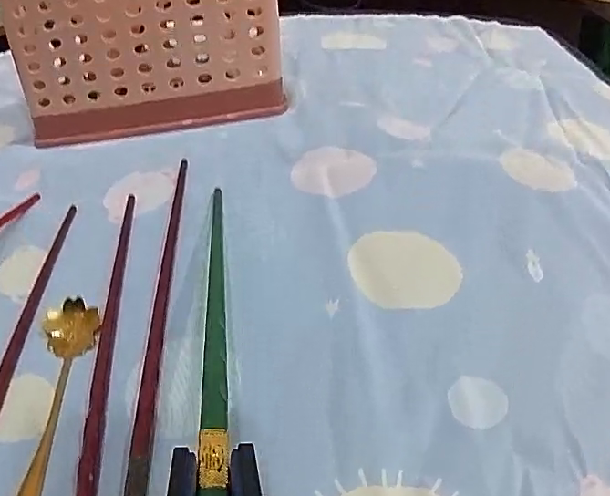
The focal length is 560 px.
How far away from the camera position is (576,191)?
30.5cm

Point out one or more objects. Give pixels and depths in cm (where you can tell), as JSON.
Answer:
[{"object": "green chopstick", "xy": [214, 335]}, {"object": "gold spoon", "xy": [72, 328], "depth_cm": 23.1}]

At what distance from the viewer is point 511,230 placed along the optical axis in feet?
0.913

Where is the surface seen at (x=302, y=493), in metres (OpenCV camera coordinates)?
(0.001, 0.082, 0.177)

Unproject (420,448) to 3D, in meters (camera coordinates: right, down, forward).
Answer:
(0.043, 0.069, 0.189)

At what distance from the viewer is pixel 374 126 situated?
36.3cm

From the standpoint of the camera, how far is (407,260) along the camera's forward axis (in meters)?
0.264

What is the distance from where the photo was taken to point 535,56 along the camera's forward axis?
485 millimetres

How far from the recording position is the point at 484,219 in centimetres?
28.6

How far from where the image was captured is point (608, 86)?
43.8cm

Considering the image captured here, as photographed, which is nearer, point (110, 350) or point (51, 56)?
point (110, 350)

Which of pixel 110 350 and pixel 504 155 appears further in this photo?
pixel 504 155

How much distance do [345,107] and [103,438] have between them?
27.7 cm

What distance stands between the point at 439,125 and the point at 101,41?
0.225 metres

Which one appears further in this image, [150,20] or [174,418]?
[150,20]

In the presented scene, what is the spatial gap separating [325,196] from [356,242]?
41mm

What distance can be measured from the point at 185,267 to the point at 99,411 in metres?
0.087

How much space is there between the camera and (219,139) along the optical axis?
0.360 metres
